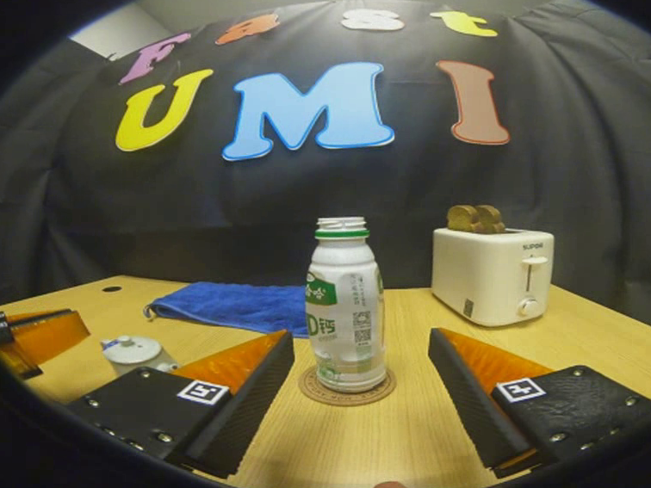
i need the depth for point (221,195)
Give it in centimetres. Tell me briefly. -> Point (221,195) has a depth from the camera of 54.2 cm.
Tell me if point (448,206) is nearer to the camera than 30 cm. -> nope
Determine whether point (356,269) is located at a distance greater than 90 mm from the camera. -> yep
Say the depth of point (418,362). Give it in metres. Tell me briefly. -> Point (418,362) has a depth from the camera of 0.228 m.
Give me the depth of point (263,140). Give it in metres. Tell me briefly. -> From where the picture was taken, point (263,140) is about 0.500 m away.
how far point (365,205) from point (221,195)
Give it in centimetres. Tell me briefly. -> distance from point (365,205) to point (221,195) is roughly 31.6 cm
